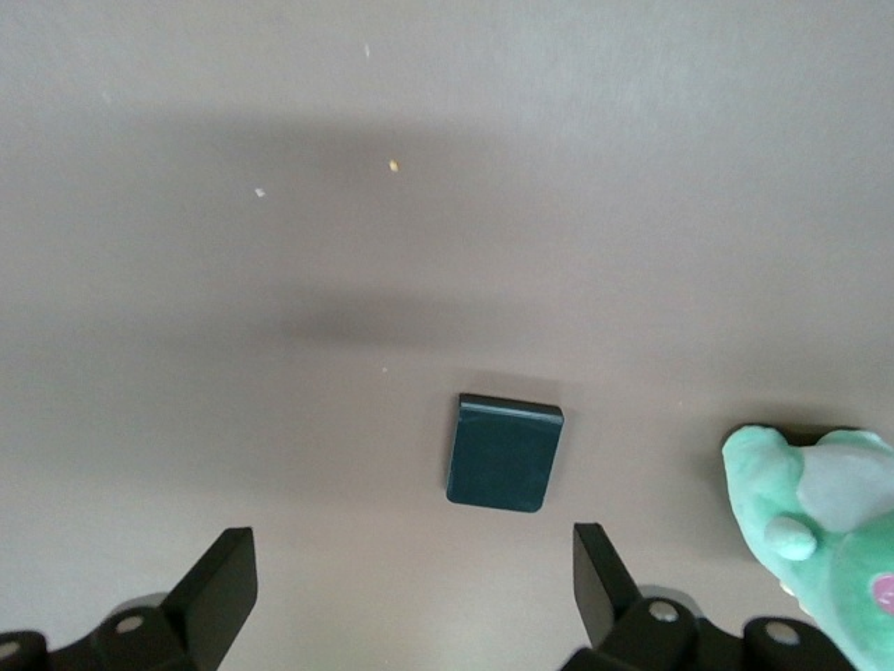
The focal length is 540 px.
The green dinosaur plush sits 25.5 cm from the gripper's fingertips.
